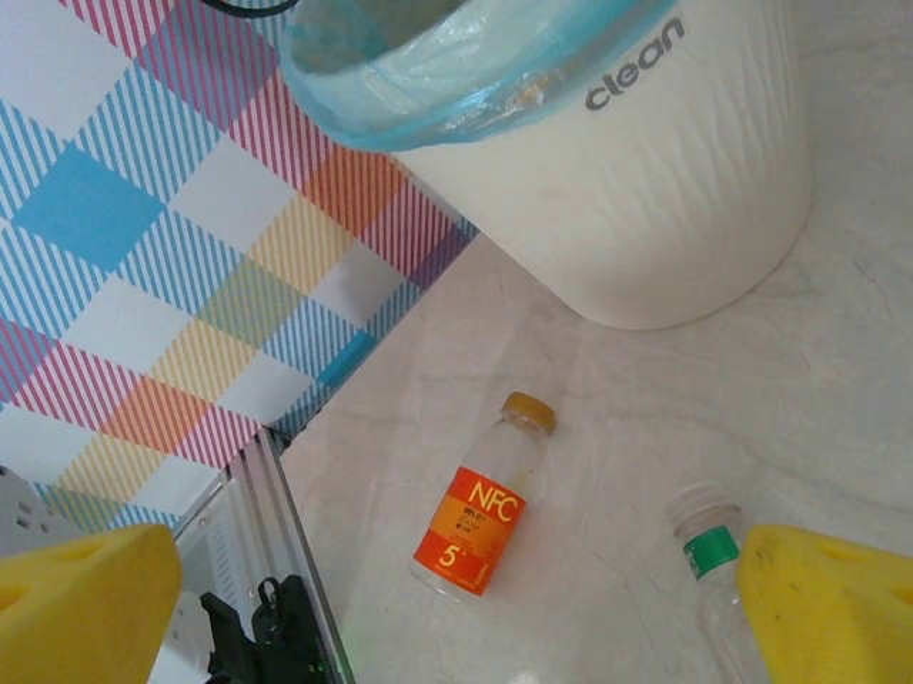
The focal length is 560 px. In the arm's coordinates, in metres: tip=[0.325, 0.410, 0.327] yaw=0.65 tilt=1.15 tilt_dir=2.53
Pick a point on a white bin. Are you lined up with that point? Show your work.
White bin: pixel (642, 184)
Going straight down, the gripper lands at: (779, 671)
Gap right in the image ~ 0.025 m, ignoring height (the point only appears left of the landing spot because of the viewpoint)
Gap up in the image ~ 0.213 m
Image right, in the arm's axes = (cos(yaw), sin(yaw)) = (cos(0.65), sin(0.65)) = (0.796, 0.605)
Image up, in the arm's axes = (-sin(yaw), cos(yaw)) = (-0.605, 0.796)
Move = gap right * image right + gap up * image up = 0.025 * (0.796, 0.605) + 0.213 * (-0.605, 0.796) = (-0.109, 0.185) m
Target = tip + move = (0.325, 0.410) + (-0.109, 0.185) = (0.216, 0.595) m
Length of the move = sqrt((-0.109)**2 + 0.185**2) = 0.215 m
Lined up (within 0.02 m)? 0.215 >= 0.02, so no
